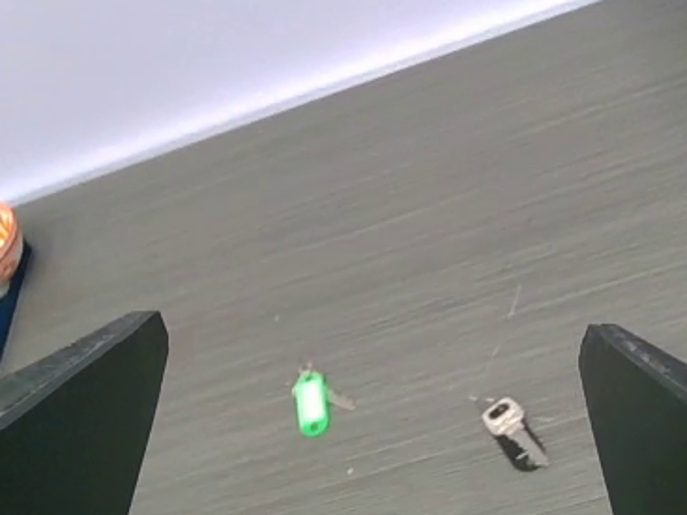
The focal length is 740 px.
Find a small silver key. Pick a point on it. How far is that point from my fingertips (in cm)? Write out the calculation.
Where the fingertips would meet: at (367, 340), depth ≈ 14.9 cm
Small silver key: at (504, 420), depth ≈ 46.2 cm
Forward = object depth - fingertip depth = 46.2 - 14.9 = 31.3 cm
Right of the fingertips ≈ 8.1 cm
Down from the fingertips ≈ 8.8 cm
Straight-line distance = √(forward² + right² + down²) = √(31.3² + 8.1² + 8.8²) = 33.5 cm
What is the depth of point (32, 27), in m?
0.690
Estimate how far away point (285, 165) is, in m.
0.695
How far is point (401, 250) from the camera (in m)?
0.584
